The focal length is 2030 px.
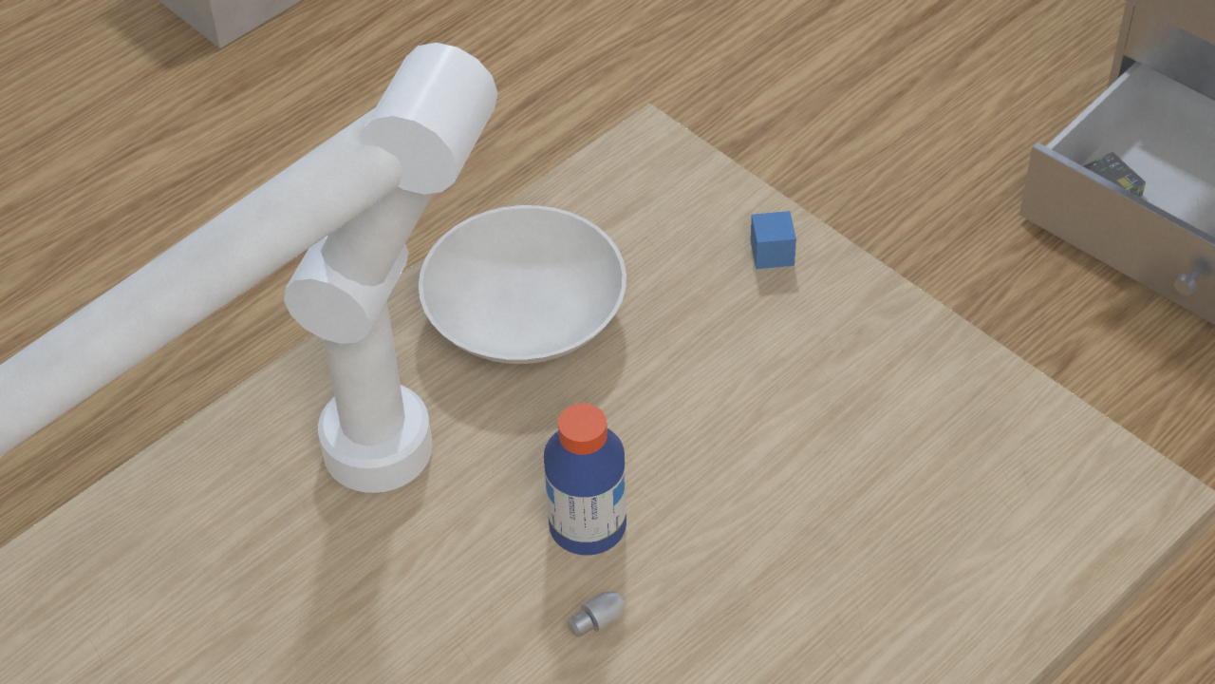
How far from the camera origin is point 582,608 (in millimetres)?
1277

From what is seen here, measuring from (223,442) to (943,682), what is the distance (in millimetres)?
507

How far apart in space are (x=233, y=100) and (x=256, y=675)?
1748 millimetres

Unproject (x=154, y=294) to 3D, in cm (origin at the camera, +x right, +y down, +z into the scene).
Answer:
(-25.1, -2.6, 112.4)

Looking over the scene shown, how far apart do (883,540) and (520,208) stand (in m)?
0.363

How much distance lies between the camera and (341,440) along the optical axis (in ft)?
4.386

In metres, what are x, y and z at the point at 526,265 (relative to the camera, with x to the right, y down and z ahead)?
(-0.059, -0.055, 1.474)

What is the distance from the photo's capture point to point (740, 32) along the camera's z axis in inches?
116.52

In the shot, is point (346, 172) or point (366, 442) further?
point (366, 442)

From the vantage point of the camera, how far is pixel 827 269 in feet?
4.831

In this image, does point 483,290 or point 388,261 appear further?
point 483,290

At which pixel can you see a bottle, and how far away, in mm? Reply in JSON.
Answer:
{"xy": [585, 482], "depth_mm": 1258}

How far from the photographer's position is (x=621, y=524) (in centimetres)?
131.2

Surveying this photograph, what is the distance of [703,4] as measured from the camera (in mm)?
3003

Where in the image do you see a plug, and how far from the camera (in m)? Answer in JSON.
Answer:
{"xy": [597, 614], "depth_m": 1.264}

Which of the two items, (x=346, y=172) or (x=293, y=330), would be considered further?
(x=293, y=330)

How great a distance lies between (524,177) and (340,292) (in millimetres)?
1589

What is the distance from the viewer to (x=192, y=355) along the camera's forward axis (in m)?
2.583

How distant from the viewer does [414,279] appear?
1475mm
